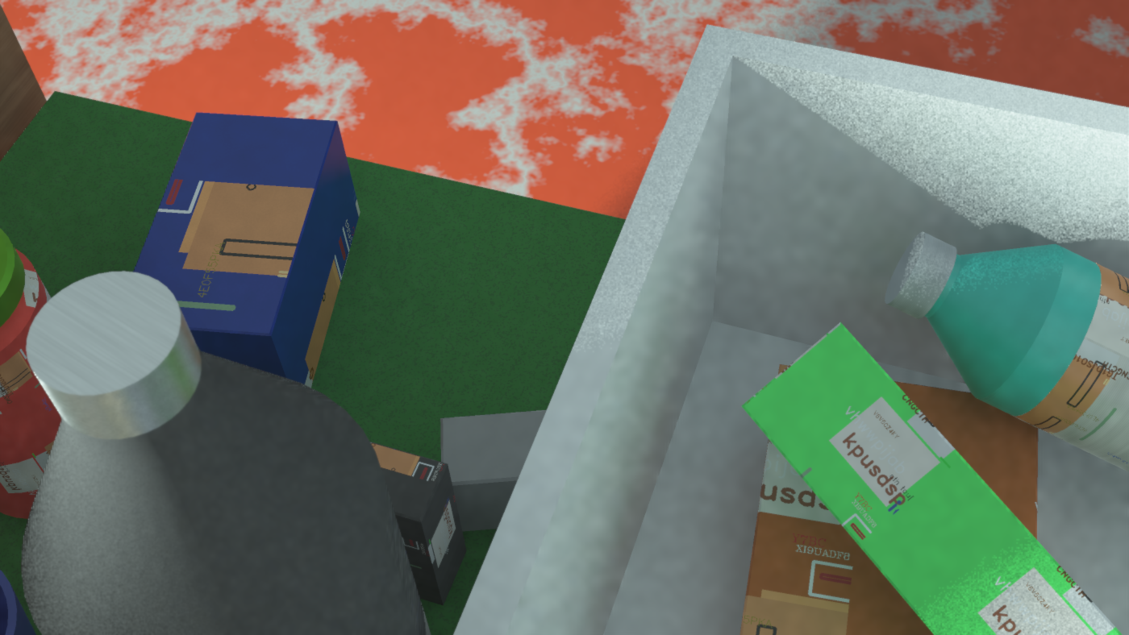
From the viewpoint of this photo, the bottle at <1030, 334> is 48.0 cm away.
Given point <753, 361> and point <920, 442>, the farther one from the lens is point <753, 361>.
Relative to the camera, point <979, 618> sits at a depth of 43.4 cm.
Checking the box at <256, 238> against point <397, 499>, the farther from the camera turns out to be the box at <256, 238>.
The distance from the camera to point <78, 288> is 27.4 cm.
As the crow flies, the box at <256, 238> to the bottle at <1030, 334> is 32.5 cm.
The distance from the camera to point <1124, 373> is 47.8 cm.
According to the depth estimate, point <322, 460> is 31.4 cm from the camera.
